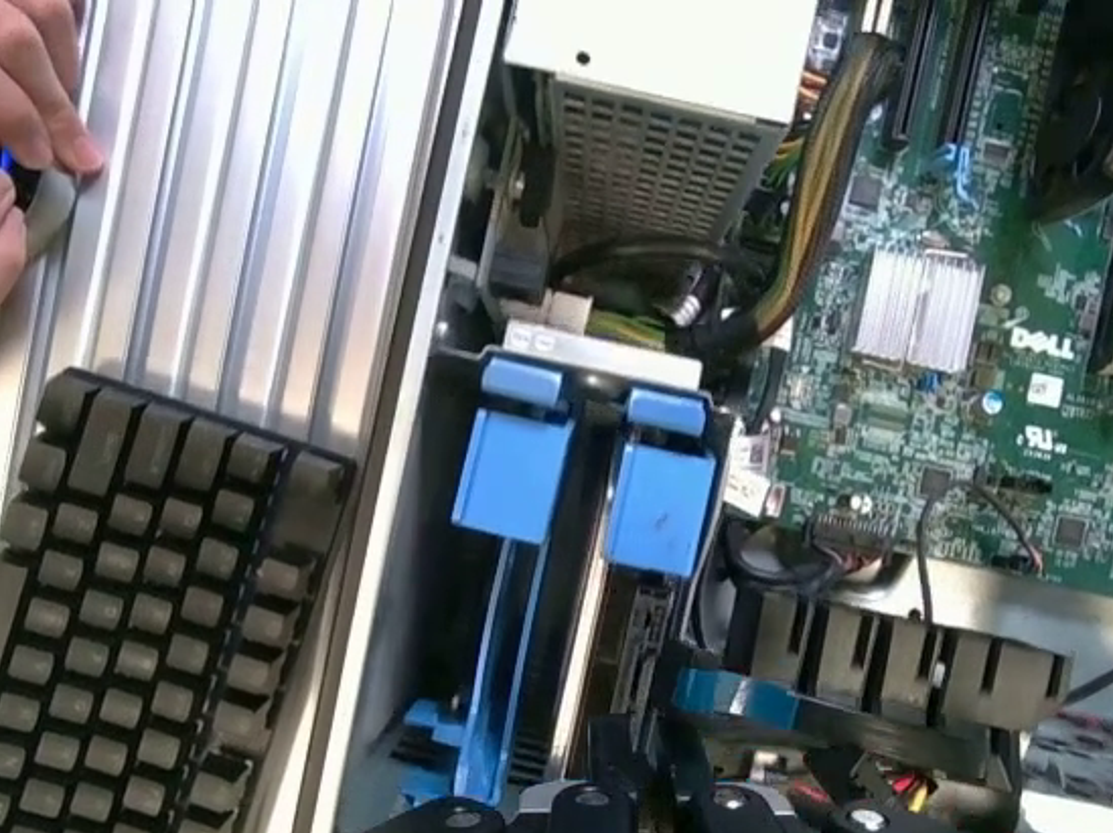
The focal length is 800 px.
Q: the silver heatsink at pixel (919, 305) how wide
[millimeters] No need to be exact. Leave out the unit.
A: 44
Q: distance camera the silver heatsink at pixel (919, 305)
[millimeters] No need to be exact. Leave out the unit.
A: 307
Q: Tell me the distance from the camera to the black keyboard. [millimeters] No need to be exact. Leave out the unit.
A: 305
